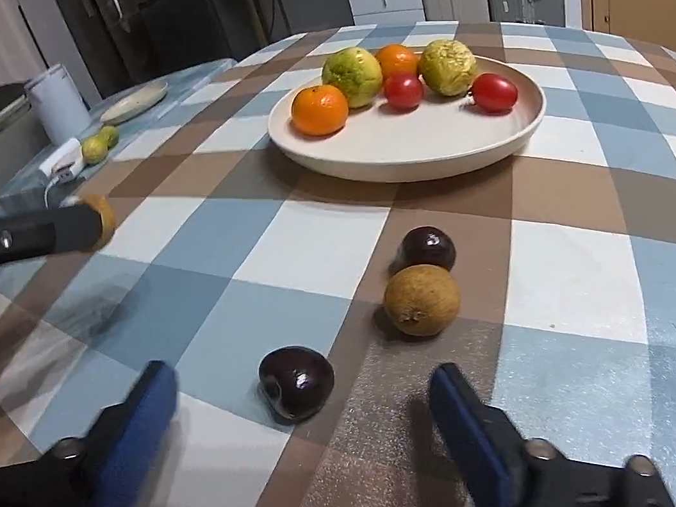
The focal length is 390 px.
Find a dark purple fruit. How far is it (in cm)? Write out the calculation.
Location: (296, 383)
Edge pixels: (278, 348), (315, 413)
Apparent span = √((315 - 278)² + (413 - 348)²) = 75 px
True span ≈ 2.6 cm
Distance from the camera = focal length · true span / apparent span = 390 · 2.6 / 75 = 13.5 cm
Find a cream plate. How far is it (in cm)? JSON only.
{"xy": [412, 168], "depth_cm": 19.1}
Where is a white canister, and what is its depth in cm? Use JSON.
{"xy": [57, 98], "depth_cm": 90.9}
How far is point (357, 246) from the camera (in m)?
0.20
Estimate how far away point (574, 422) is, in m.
0.10
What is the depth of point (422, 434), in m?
0.12
